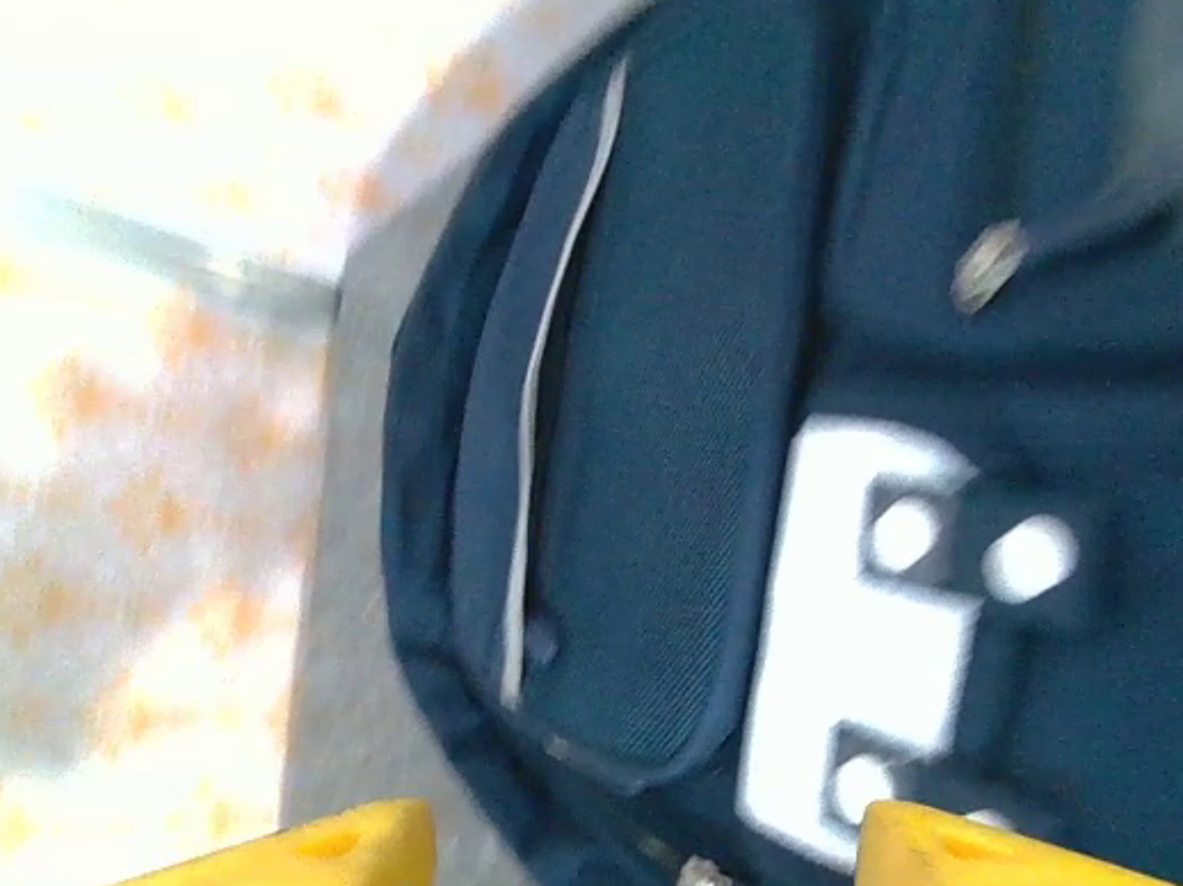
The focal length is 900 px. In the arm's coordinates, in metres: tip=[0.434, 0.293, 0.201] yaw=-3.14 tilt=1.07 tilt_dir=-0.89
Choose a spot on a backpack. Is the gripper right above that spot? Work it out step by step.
Backpack: at (878, 423)
Spot straight below the gripper: (1108, 813)
Offset right in the picture ~ -0.037 m
Offset up in the picture ~ 0.086 m
Picture right, in the arm's axes = (cos(yaw), sin(yaw)) = (cos(-3.14), sin(-3.14)) = (-1.000, -0.002)
Picture up, in the arm's axes = (-sin(yaw), cos(yaw)) = (0.002, -1.000)
Move = offset right * picture right + offset up * picture up = -0.037 * (-1.000, -0.002) + 0.086 * (0.002, -1.000) = (0.037, -0.086) m
New position = tip + move = (0.434, 0.293) + (0.037, -0.086) = (0.471, 0.207) m
Distance to move = sqrt(0.037**2 + (-0.086)**2) = 0.094 m
Lined up (within 0.02 m)? 0.094 >= 0.02, so no
